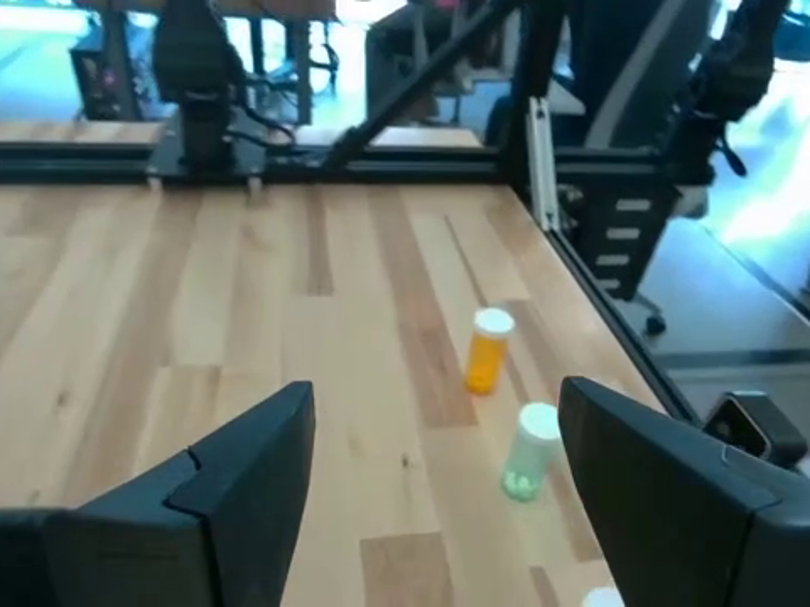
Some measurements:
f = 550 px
Input: Ignoring left-right and up-down, how far ahead of the fingers along the gripper's axis is the white cap seen at (495, 322), in cm? Answer in a sentence.
Output: For the fingertips to be even with the white cap seen at (495, 322), the arm must advance 25 cm.
Input: Should the TCP slide left or right to align with the white cap seen at (495, 322)? Answer in a sentence.
Output: To grasp the white cap seen at (495, 322), the jaws have to slide right.
